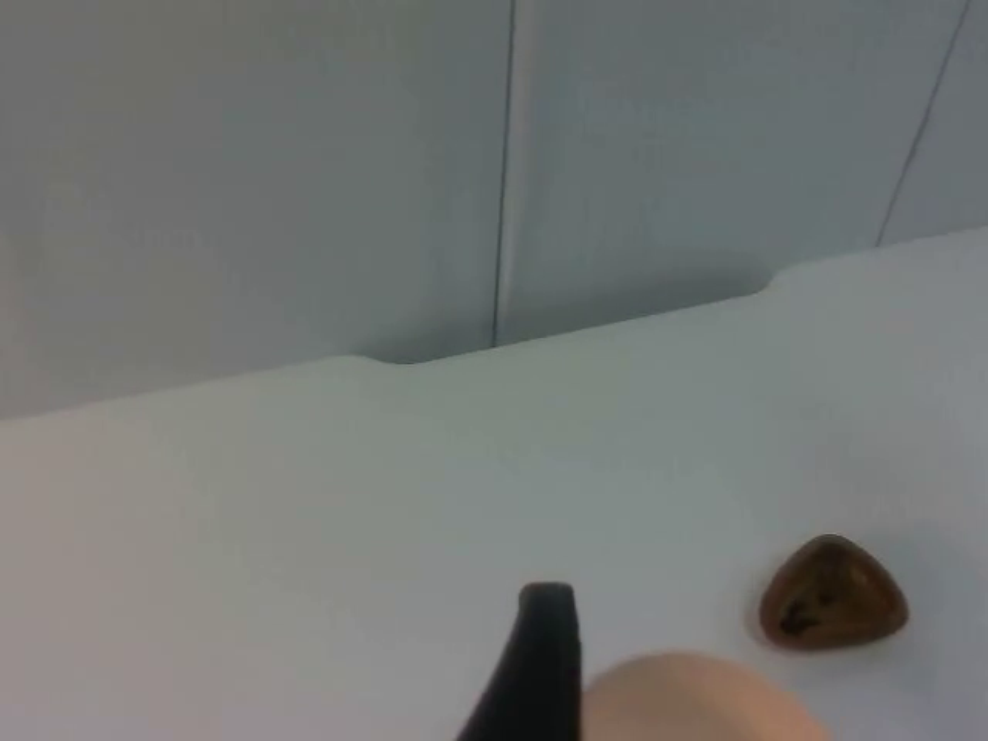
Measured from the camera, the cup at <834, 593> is 58 centimeters away.
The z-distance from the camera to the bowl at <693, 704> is 49 centimeters.
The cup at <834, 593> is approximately 8 centimeters in width.
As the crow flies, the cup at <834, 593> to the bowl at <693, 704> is 15 centimeters.
